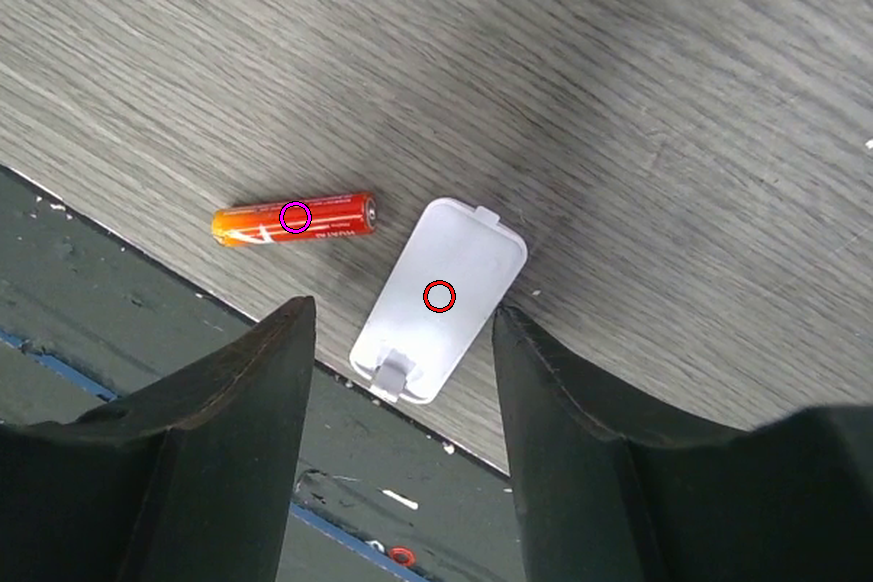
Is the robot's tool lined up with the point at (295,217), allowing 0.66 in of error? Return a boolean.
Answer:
false
